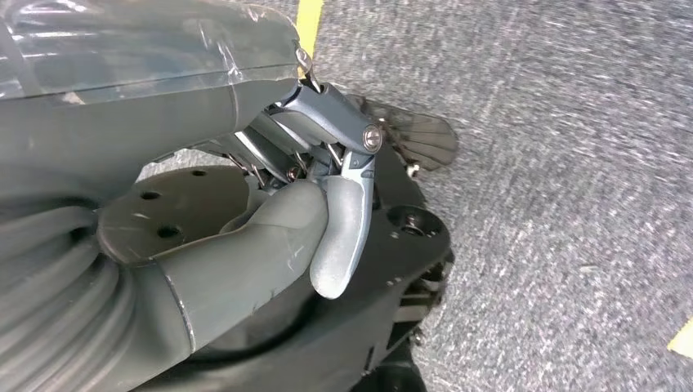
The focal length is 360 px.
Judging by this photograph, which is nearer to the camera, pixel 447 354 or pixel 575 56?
pixel 575 56

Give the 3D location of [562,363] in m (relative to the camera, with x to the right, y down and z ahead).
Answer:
(0.290, 0.220, 0.469)

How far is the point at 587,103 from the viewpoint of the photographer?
0.375m

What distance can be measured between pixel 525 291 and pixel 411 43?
35.2 cm

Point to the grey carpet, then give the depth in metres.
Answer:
[556,163], 0.406 metres

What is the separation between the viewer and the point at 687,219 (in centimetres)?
36.8

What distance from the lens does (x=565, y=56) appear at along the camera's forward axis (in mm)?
370

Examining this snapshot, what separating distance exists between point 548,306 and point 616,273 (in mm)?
89

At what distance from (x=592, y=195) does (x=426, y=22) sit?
10.89 inches

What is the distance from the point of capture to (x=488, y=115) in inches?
16.51

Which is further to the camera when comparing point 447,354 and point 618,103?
point 447,354

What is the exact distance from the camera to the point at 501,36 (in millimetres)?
388

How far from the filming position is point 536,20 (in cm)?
37.1

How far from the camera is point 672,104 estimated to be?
347mm

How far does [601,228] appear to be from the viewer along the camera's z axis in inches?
15.96

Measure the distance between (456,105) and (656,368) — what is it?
1.305ft

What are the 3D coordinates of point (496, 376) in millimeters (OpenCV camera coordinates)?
(222, 264, 520)
